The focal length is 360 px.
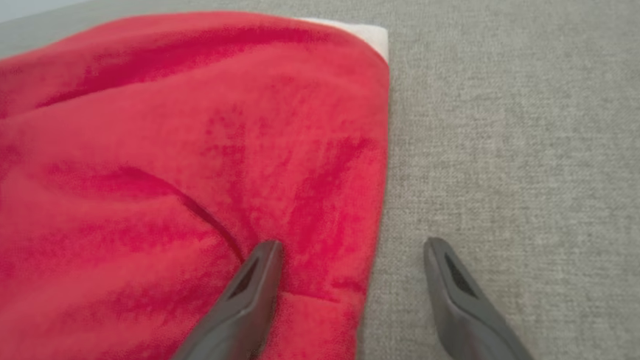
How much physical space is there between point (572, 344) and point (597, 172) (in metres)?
0.054

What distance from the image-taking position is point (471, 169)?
117 mm

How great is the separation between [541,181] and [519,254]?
0.027 meters

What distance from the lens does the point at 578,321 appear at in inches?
3.18

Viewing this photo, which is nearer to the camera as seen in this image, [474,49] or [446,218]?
[446,218]

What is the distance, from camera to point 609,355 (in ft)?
0.244

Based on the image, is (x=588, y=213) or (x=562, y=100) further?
(x=562, y=100)

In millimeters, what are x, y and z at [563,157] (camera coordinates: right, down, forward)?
(77, -8, 110)

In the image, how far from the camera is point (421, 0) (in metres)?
0.191

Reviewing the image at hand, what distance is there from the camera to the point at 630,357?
73mm

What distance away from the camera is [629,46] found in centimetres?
13.1

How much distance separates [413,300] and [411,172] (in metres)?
0.045

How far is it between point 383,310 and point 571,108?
0.095 metres

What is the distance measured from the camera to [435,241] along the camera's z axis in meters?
0.098

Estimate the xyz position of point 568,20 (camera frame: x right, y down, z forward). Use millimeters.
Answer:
(103, -67, 150)

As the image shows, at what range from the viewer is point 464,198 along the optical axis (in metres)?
0.111

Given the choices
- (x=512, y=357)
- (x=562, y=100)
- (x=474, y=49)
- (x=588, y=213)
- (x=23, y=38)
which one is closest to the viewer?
(x=512, y=357)

